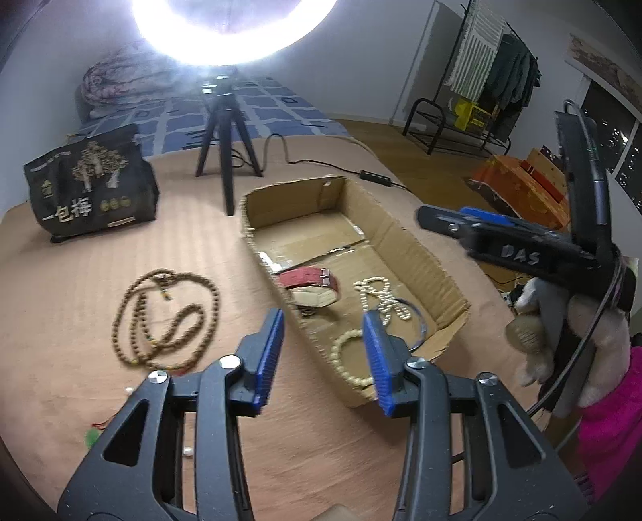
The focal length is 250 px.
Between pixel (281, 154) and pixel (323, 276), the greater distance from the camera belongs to pixel (281, 154).
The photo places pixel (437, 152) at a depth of 1.701 m.
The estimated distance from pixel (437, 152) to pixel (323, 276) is 1.921 m.
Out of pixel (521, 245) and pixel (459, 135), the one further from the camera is pixel (459, 135).
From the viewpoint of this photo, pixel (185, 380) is 0.067 m away.
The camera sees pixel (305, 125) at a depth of 0.658 m.
